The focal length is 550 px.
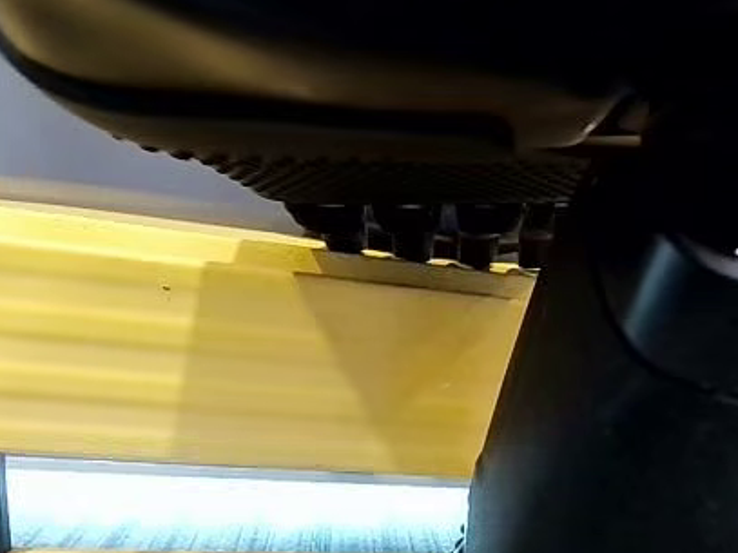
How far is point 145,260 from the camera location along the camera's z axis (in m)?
0.114

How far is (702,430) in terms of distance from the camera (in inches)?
2.16

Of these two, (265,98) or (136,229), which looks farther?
(136,229)

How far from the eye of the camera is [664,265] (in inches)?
2.08

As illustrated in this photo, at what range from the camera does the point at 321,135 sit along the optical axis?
0.064 meters

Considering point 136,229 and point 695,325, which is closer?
point 695,325

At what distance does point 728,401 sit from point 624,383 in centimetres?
1.1

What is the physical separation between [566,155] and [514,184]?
0.013 meters

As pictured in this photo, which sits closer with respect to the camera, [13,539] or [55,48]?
[55,48]

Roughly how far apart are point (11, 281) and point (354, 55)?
9.2cm

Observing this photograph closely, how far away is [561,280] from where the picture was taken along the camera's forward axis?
0.215ft

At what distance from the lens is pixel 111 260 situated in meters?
0.114

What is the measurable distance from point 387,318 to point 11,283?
7.1cm

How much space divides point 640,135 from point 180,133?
2.01 inches

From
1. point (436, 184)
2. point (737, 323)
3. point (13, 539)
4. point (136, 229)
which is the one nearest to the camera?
point (737, 323)

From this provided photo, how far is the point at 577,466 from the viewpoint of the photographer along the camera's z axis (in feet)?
0.206

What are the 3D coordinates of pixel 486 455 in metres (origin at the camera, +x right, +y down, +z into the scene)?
(0.018, 0.027, 0.079)

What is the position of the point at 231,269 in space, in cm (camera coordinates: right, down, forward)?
(-2.7, -0.1, 11.5)

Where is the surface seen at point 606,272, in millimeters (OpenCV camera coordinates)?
(27, -1, 59)

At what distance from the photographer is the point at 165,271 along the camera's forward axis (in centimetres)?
11.5

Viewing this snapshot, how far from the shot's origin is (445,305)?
11.8 centimetres

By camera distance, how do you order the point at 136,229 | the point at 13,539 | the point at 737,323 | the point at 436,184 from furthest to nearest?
the point at 13,539 > the point at 136,229 > the point at 436,184 > the point at 737,323
